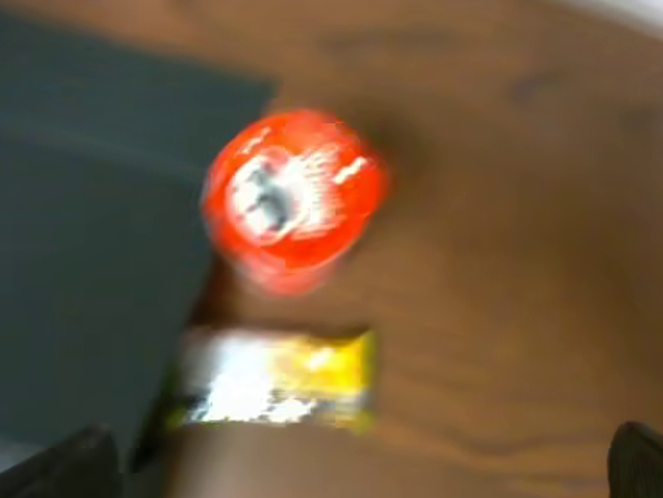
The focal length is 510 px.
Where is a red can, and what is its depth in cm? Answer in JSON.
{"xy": [292, 199], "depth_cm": 22.8}
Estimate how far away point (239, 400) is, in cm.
28.4
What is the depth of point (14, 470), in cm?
7.4
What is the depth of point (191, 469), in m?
0.297
